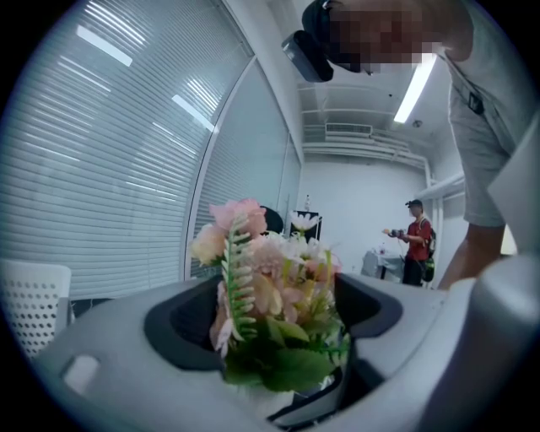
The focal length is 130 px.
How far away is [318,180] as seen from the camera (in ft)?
8.258

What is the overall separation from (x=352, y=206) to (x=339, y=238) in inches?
26.70

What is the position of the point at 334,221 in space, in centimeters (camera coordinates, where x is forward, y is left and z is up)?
(231.3, -119.0, -13.5)

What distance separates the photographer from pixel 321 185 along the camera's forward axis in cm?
248.3

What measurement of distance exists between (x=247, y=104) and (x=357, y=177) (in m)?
2.443

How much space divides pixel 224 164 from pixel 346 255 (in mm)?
2462

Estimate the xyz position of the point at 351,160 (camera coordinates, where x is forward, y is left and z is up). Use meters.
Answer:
(2.371, -1.692, 1.163)

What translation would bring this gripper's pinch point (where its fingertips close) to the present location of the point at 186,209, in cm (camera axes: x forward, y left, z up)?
(43.3, 42.7, 7.7)

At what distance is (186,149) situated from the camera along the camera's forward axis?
19.62 inches

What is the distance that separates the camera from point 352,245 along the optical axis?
214.8 centimetres

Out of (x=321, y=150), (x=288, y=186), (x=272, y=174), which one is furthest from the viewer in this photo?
(x=321, y=150)

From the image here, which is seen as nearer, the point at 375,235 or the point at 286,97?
the point at 286,97

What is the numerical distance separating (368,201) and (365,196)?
11.3 centimetres

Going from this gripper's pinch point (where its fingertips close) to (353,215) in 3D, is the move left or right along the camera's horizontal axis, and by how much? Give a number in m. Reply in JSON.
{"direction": "right", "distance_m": 1.542}

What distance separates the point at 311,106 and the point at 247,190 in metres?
2.372

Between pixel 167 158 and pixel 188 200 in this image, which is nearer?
pixel 167 158

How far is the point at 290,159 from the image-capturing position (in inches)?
75.42

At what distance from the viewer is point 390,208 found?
6.582 feet

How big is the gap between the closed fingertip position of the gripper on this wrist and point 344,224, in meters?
2.543

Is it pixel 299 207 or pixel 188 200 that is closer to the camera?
pixel 188 200

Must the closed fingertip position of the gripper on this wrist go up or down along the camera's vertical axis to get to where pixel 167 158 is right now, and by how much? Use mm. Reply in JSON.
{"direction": "up", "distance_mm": 294}

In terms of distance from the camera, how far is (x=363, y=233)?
6.951 ft

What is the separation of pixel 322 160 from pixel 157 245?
2964 millimetres

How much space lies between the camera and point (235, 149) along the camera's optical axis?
805 mm

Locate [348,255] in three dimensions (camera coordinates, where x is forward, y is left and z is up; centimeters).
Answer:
(214.6, -142.2, -77.4)

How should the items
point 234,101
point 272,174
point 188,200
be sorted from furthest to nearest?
point 272,174, point 234,101, point 188,200

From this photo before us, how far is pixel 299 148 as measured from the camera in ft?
7.428
